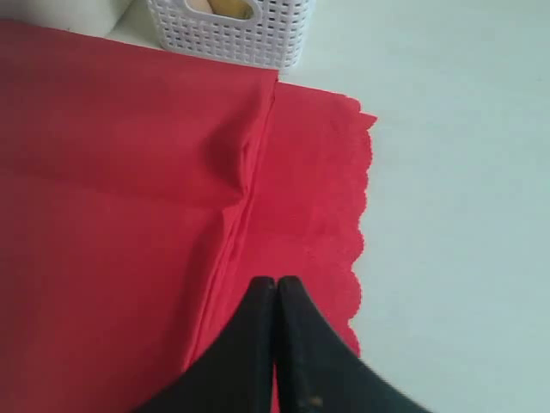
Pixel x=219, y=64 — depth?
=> 33.6 centimetres
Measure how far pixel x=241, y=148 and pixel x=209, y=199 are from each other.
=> 4.2 centimetres
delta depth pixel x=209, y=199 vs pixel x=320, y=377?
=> 21.6 centimetres
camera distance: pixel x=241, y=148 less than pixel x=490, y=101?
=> yes
